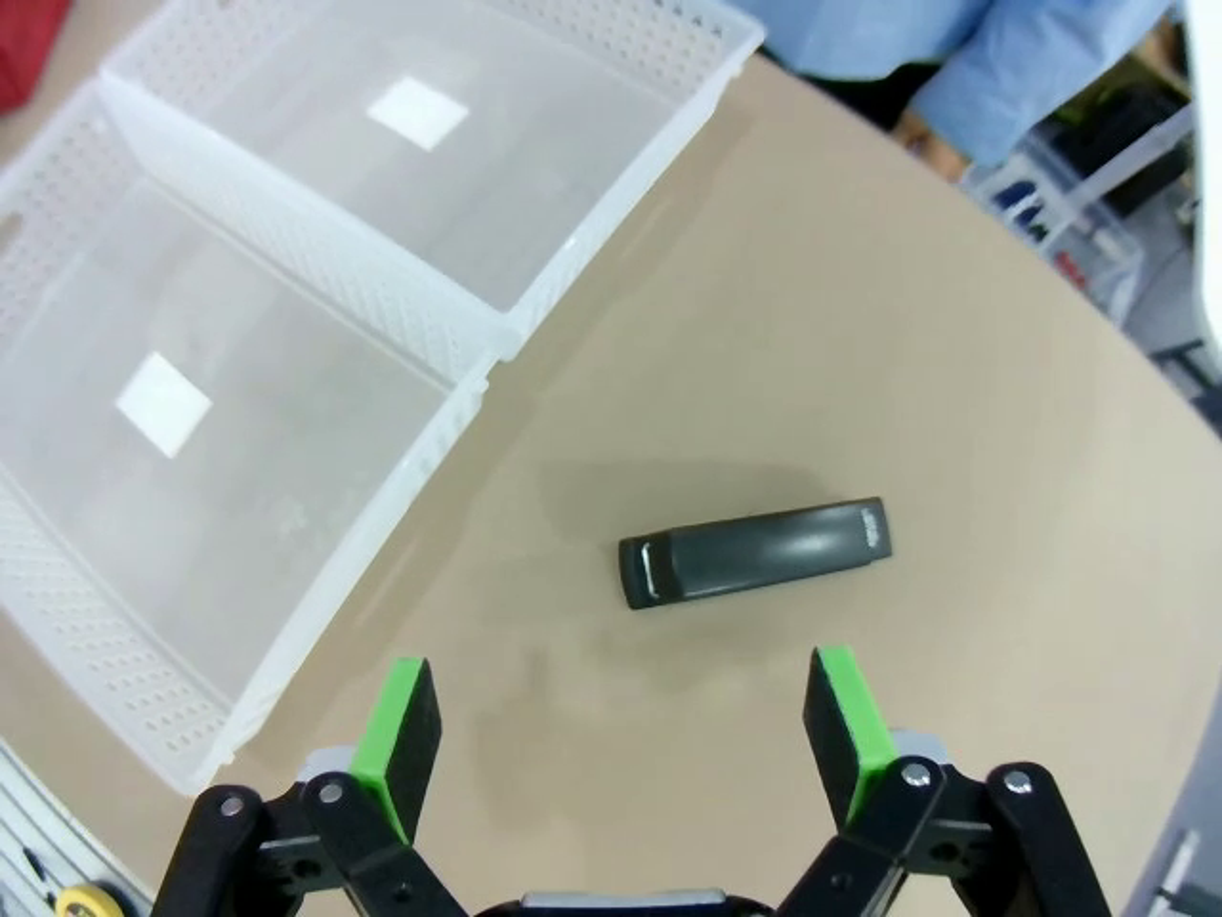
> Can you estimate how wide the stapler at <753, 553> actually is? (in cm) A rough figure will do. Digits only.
3
